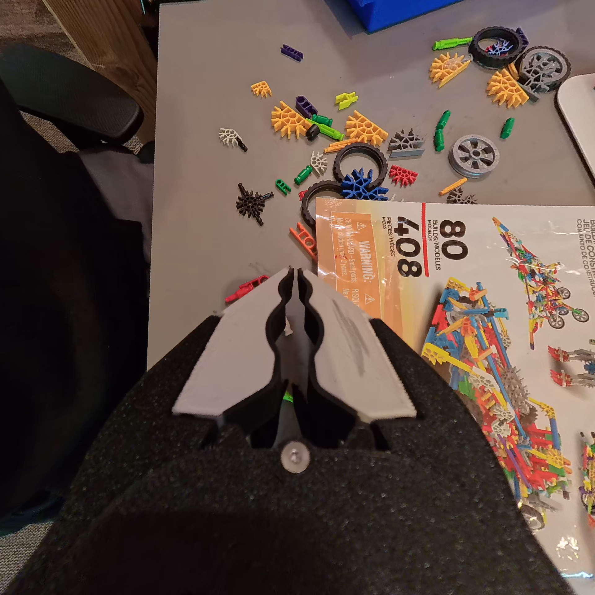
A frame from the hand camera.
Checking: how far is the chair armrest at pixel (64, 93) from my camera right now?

33.3 centimetres.

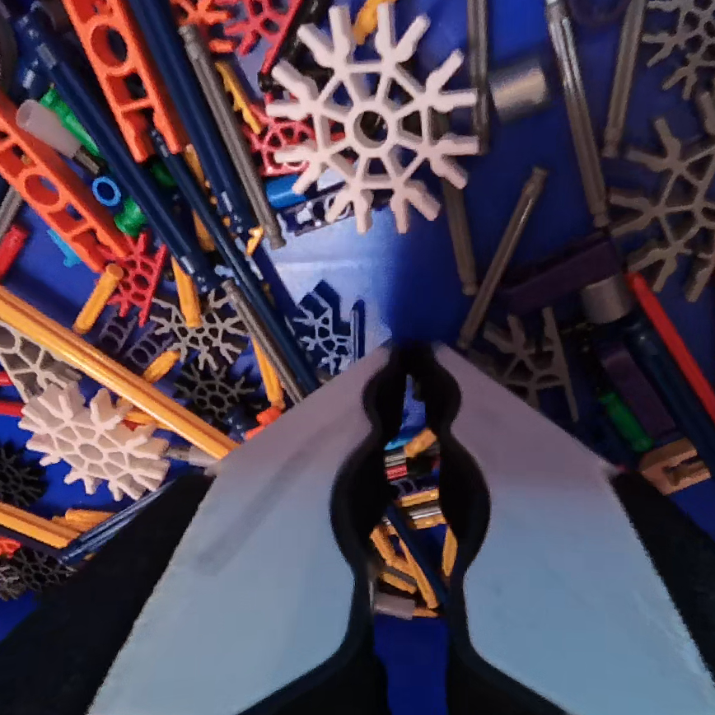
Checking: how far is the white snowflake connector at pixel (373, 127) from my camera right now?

12.8 centimetres.

